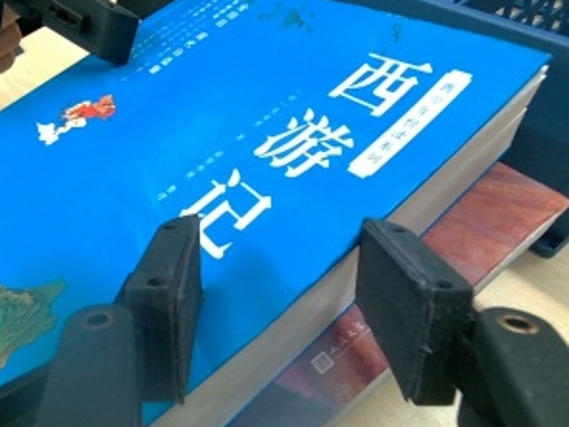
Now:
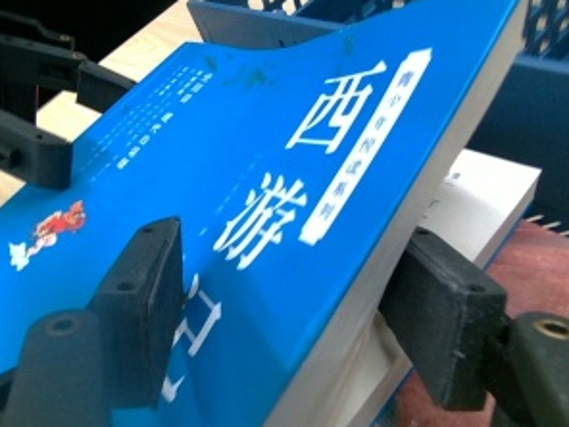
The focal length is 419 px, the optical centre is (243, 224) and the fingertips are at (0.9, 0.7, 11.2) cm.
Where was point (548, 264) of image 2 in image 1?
[512, 196]
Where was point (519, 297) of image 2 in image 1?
[486, 218]
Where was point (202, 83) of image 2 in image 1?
[238, 12]
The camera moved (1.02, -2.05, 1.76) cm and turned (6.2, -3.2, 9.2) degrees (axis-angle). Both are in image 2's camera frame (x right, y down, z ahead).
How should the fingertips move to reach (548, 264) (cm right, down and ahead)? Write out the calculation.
Match in image 1: (512, 196)
Lens distortion: small
With the camera's turn undone = (512, 196) rotated by (-6.2, 3.2, -9.2) degrees = (539, 195)
Disparity in y = 195 - 264 = -69 px
Pixels from centre = 195 - 224 = -29 px
Depth = (focal length * move down - pixels from centre * move ahead) / disparity = (419 * (-2.05) - (-29) * 1.76) / (-69) = (-858.95 - (-51.04)) / (-69) = -807.91 / (-69) = 11.7 cm
Right of the camera = (x - centre x) * depth / focal length = (548 - 243) * 11.7 / 419 = 8.5 cm
Down from the camera = (y - centre y) * depth / focal length = (264 - 224) * 11.7 / 419 = 1.1 cm
Offset = (right, down, depth) - fingertips = (8.5, 1.1, 11.7) - (0.9, 0.7, 11.2) = (7.6, 0.4, 0.5) cm
Would the fingertips close on that exact spot? no
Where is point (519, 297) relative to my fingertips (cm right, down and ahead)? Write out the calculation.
Match in image 1: (486, 218)
Lens distortion: small
With the camera's turn undone = (486, 218) rotated by (-6.2, 3.2, -9.2) degrees = (517, 222)
Disparity in y = 222 - 297 = -75 px
Pixels from centre = 222 - 224 = -2 px
Depth = (focal length * move down - pixels from centre * move ahead) / disparity = (419 * (-2.05) - (-2) * 1.76) / (-75) = (-858.95 - (-3.52)) / (-75) = -855.43 / (-75) = 11.4 cm
Right of the camera = (x - centre x) * depth / focal length = (519 - 243) * 11.4 / 419 = 7.5 cm
Down from the camera = (y - centre y) * depth / focal length = (297 - 224) * 11.4 / 419 = 2.0 cm
Offset = (right, down, depth) - fingertips = (7.5, 2.0, 11.4) - (0.9, 0.7, 11.2) = (6.6, 1.3, 0.2) cm
Would the fingertips close on that exact spot? no
